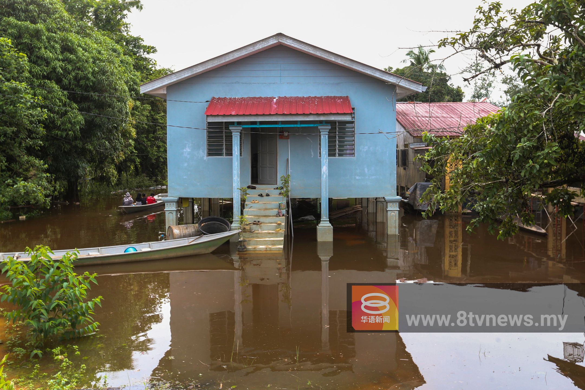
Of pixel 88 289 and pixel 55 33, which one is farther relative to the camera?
pixel 55 33

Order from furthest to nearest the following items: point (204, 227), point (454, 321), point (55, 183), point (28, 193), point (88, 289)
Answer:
point (55, 183)
point (28, 193)
point (204, 227)
point (88, 289)
point (454, 321)

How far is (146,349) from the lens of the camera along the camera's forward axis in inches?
266

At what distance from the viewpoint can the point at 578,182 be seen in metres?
5.71

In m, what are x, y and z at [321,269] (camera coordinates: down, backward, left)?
(1.81, -11.52, -0.70)

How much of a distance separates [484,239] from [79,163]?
58.7 feet

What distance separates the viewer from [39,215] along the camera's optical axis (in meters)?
21.5

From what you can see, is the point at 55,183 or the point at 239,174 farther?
the point at 55,183

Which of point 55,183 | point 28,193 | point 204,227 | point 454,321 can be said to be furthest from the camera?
point 55,183

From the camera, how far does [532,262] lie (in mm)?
11812

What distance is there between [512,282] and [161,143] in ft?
95.3

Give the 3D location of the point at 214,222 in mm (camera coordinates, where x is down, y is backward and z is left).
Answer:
(822, -14258, 2345)

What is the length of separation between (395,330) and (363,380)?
1.86 metres

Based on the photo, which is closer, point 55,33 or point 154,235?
point 154,235

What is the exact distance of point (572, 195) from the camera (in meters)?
5.87

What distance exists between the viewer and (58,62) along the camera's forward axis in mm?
19688

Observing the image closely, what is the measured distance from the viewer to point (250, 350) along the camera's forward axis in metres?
6.76

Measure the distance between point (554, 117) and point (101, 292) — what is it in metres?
8.67

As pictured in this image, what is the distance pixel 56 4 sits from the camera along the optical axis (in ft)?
68.9

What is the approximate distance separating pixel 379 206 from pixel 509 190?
43.2 feet

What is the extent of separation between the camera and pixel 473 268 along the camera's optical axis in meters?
11.3

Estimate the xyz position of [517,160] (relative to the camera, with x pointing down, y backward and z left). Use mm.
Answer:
(-372, -5047, -2412)

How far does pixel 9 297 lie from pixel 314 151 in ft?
34.2
